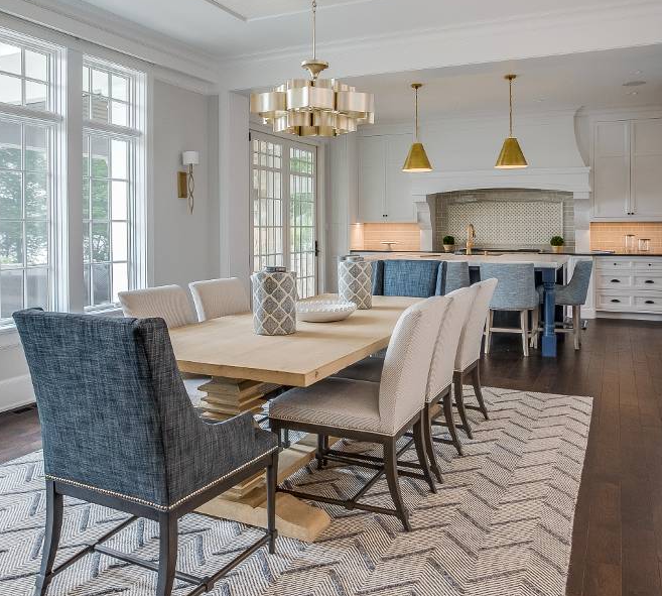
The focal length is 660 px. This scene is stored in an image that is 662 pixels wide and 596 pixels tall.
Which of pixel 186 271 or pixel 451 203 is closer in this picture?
pixel 186 271

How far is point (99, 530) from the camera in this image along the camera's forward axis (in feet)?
8.19

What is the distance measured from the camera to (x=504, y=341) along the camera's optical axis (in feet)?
23.0

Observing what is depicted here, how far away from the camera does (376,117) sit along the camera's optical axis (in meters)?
8.82

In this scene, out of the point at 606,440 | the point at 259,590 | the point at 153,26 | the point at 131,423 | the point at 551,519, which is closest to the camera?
the point at 131,423

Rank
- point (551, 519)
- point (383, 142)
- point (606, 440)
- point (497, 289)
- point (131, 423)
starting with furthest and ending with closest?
point (383, 142), point (497, 289), point (606, 440), point (551, 519), point (131, 423)

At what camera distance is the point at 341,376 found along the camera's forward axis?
3.27 metres

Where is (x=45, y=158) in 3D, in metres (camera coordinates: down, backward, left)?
(-0.96, -4.48, 1.98)

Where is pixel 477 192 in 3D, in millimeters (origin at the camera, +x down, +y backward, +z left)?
(-1493, -9308, -2054)

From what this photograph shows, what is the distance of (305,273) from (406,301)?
4.64 metres

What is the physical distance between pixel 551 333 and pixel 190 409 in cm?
492

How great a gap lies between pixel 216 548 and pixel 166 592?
1.88ft

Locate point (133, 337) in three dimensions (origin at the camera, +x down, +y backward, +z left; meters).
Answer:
(0.10, -1.67, 0.50)

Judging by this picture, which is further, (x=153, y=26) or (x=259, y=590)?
(x=153, y=26)

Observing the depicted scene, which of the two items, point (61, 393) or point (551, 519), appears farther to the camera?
point (551, 519)

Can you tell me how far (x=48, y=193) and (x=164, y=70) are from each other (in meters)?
1.58

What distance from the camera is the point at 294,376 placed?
2174 millimetres

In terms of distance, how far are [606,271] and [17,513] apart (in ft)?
25.1

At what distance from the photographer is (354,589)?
212 centimetres

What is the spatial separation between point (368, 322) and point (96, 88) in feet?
9.96

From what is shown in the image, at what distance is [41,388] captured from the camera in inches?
75.8

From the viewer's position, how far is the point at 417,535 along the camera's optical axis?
2498 mm

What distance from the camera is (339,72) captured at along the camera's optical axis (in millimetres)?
5446
